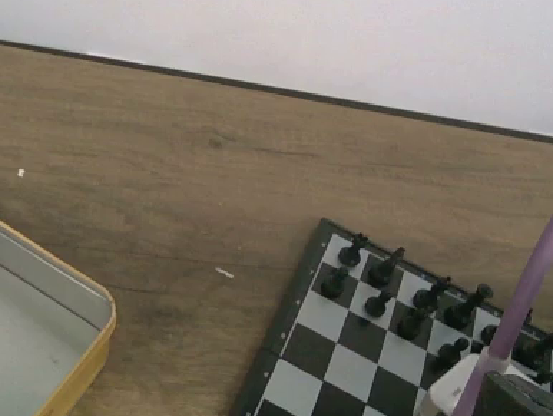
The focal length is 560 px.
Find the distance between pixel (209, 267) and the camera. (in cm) 43.2
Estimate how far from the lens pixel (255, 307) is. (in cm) 42.1
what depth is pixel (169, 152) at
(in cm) 49.9
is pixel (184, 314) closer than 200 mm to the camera no
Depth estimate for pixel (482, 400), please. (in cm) 9.8
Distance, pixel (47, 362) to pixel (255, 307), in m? 0.153
